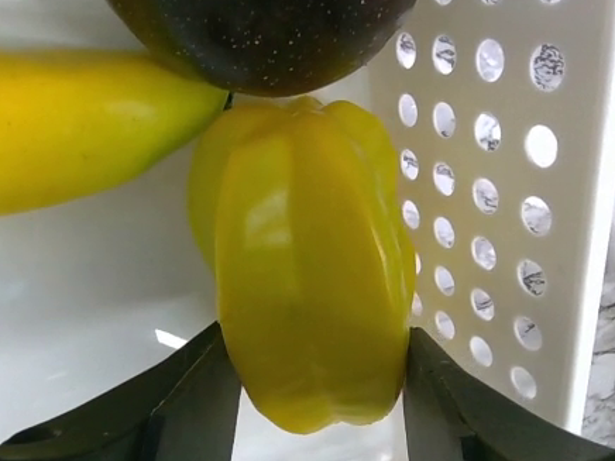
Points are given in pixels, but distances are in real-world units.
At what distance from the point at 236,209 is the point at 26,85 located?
4.4cm

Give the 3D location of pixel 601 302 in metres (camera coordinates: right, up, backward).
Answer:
(0.136, -0.033, -0.245)

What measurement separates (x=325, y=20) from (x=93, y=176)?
5.8cm

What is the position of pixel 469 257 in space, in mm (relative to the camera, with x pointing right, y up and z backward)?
(41, -7, -136)

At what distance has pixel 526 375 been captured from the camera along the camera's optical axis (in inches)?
5.02

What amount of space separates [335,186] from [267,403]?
5.7 cm

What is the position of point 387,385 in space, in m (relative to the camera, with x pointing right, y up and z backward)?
(0.019, -0.038, -0.130)

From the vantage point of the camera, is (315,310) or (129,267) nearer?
(315,310)

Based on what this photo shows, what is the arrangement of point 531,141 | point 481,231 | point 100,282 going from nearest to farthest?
point 531,141 < point 481,231 < point 100,282

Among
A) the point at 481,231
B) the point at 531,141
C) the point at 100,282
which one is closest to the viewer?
the point at 531,141

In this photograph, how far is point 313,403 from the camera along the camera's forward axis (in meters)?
0.13

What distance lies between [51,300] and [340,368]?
80 millimetres

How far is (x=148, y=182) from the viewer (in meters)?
0.15

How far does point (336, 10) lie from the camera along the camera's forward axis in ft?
0.29

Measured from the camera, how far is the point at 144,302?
0.16m

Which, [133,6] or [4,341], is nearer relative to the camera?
[133,6]

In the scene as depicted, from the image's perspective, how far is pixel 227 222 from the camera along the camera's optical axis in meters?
0.11

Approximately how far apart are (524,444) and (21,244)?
0.415 feet

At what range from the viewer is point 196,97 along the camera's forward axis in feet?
0.40

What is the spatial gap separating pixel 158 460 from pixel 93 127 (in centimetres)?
6.6

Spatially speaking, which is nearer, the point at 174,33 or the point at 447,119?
the point at 174,33

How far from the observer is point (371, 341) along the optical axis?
12.4cm

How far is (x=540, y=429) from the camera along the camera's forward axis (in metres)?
0.07
